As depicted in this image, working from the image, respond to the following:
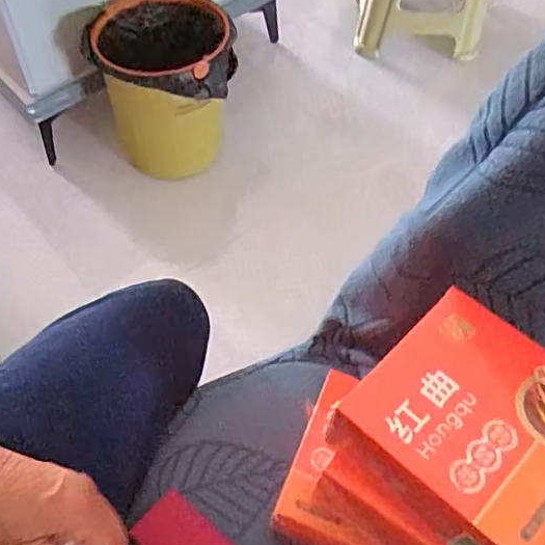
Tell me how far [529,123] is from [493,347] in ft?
0.455

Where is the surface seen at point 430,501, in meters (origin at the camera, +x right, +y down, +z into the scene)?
(0.088, 0.133, 0.351)

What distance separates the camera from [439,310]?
0.403 m

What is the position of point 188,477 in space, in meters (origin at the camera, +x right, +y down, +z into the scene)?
(-0.077, 0.183, 0.520)

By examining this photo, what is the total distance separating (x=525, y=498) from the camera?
0.338 metres

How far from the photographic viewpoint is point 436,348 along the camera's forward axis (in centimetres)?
38.7

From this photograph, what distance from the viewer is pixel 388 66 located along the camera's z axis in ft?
5.372

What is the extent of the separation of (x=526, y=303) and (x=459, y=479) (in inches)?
6.30

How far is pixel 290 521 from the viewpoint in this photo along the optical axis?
45.3cm

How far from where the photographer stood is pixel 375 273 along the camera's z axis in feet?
1.744

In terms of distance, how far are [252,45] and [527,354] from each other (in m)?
1.403

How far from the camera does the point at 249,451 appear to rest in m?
0.539

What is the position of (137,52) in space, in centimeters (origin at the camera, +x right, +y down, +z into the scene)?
(-28.3, -44.3, 124.6)

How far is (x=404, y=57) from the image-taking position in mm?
1616

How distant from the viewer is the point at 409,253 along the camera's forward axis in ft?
1.636

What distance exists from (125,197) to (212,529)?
1197 mm

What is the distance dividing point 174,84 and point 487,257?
811 millimetres

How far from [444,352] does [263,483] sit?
0.735ft
